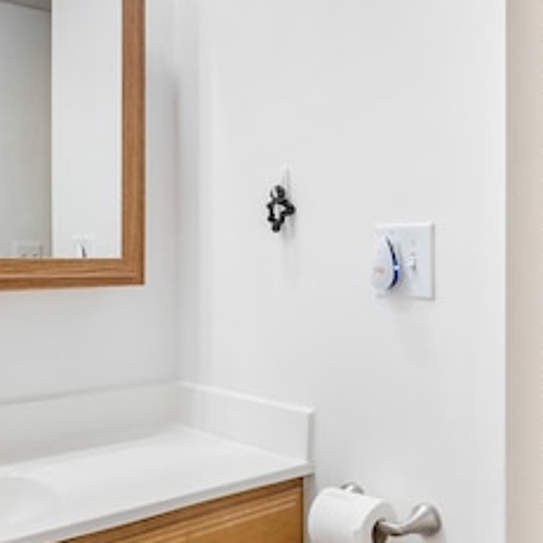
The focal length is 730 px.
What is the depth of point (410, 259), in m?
1.312
